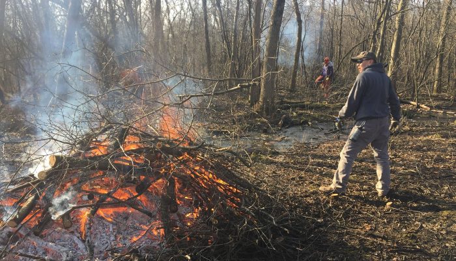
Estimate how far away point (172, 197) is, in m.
3.24
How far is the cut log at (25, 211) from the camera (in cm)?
299.0
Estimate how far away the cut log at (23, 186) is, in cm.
324.8
